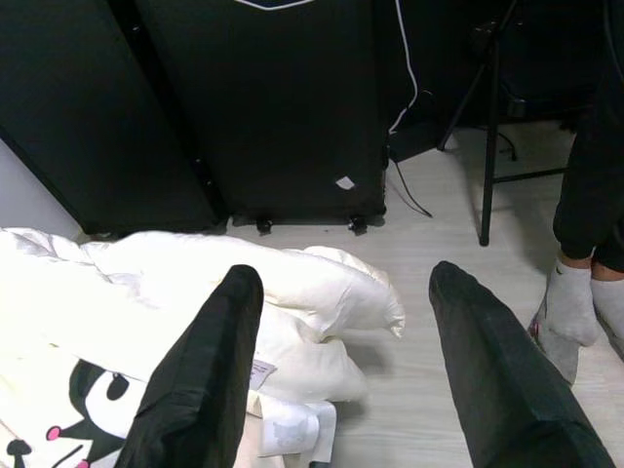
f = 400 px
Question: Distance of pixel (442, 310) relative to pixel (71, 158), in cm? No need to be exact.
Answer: 110 cm.

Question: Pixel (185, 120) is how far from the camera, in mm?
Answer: 909 mm.

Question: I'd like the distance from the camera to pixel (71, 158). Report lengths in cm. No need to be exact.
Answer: 97 cm.

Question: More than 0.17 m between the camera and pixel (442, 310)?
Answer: No.

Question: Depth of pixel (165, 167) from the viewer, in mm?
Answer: 968 mm.

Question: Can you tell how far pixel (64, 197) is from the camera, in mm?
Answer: 1075 mm.

